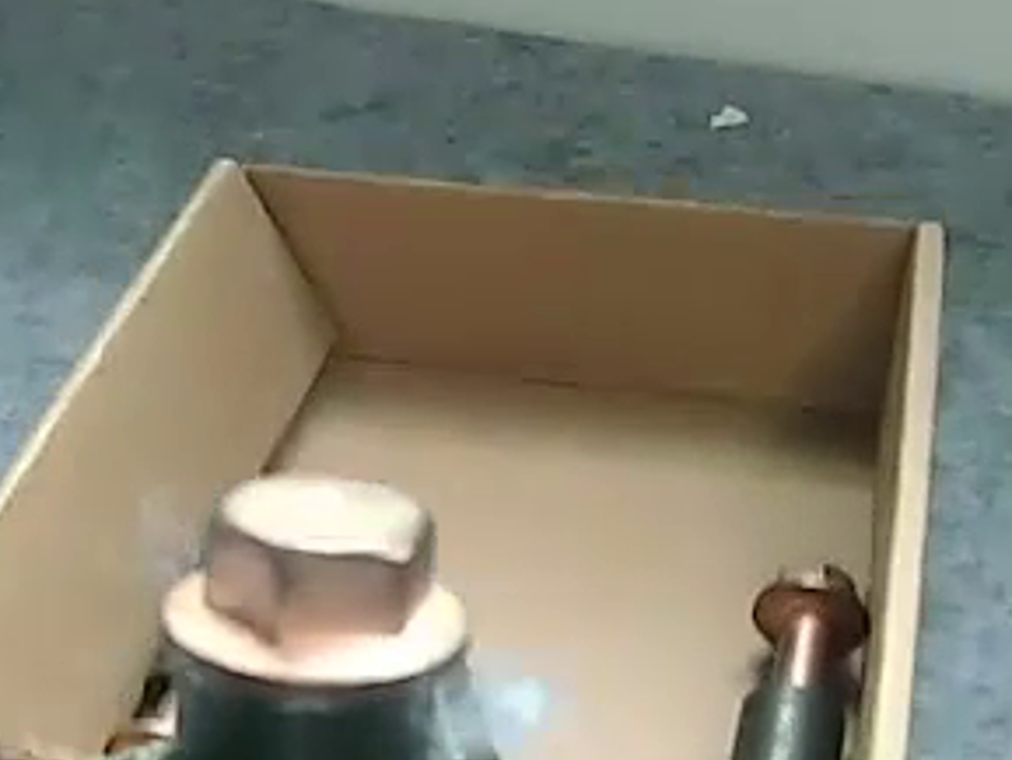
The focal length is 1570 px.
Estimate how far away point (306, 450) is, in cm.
34.9
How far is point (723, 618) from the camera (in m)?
0.30
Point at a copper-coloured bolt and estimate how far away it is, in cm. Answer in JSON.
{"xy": [810, 611], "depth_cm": 28.0}
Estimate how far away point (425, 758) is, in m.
0.11
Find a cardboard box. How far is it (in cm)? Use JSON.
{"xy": [646, 408], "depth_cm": 34.8}
